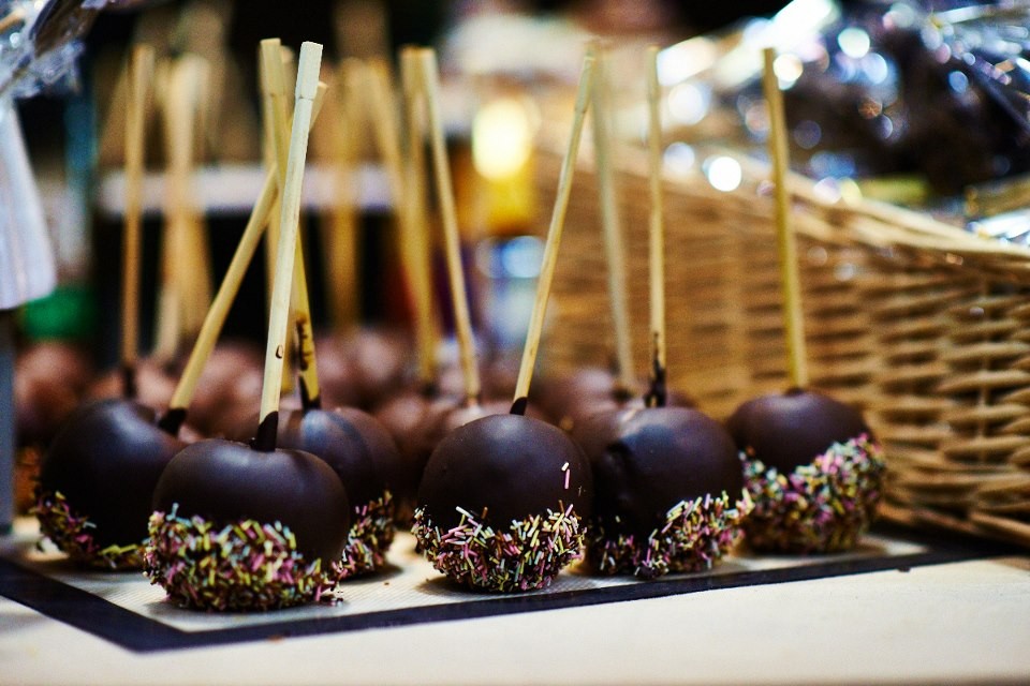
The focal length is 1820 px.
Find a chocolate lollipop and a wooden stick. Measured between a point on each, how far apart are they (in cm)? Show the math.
Chocolate lollipop: at (253, 485), depth ≈ 60.7 cm
Wooden stick: at (288, 244), depth ≈ 62.9 cm
Difference across the image ≈ 8.2 cm
Depth difference = 62.9 - 60.7 = 2.2 cm
Straight-line distance = √(difference across the image² + depth difference²) = √(8.2² + 2.2²) = 8.5 cm
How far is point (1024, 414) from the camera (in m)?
0.712
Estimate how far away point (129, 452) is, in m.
0.674
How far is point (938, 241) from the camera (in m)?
0.734
